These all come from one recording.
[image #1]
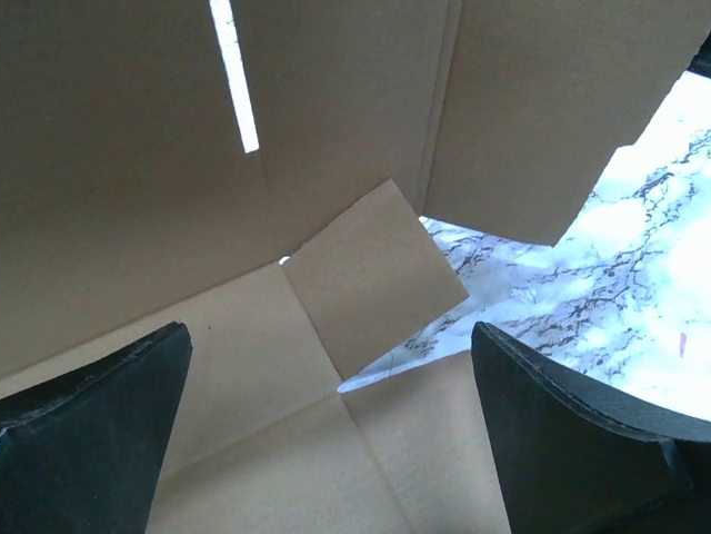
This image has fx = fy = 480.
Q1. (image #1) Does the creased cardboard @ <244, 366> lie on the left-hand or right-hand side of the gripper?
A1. Left

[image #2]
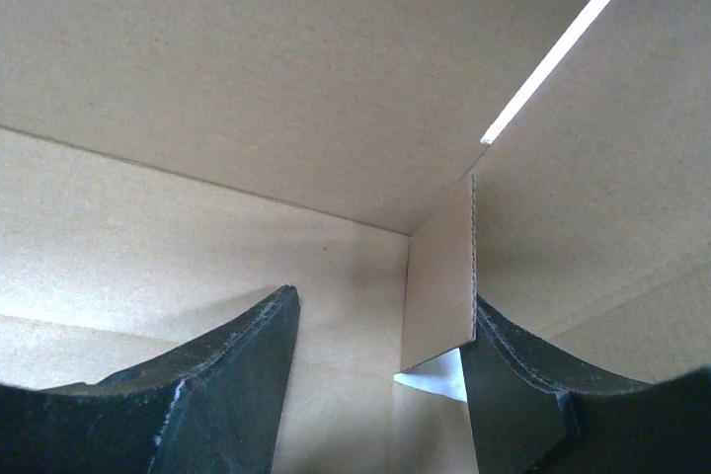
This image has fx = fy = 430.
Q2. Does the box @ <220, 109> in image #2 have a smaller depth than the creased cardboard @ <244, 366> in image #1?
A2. Yes

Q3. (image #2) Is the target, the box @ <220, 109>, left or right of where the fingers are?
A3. Left

